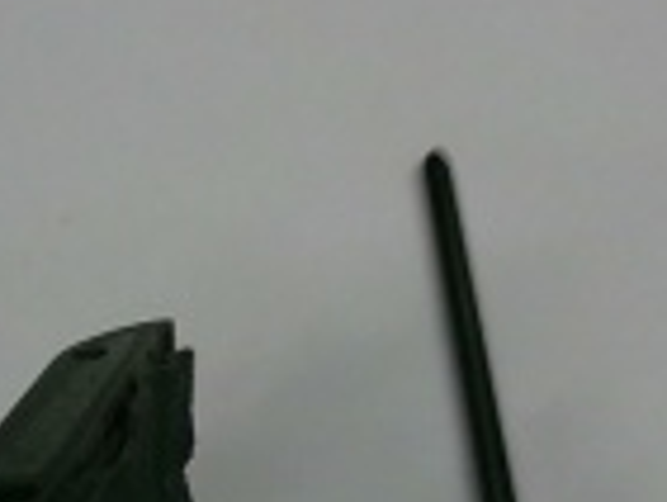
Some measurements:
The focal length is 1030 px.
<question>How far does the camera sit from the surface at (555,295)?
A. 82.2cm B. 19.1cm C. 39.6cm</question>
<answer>B.</answer>
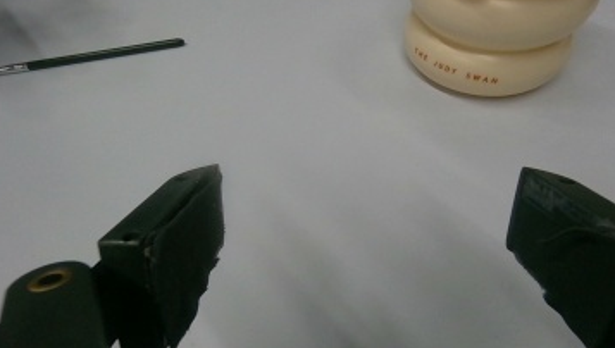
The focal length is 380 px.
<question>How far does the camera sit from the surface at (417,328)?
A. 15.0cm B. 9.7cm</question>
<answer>A.</answer>
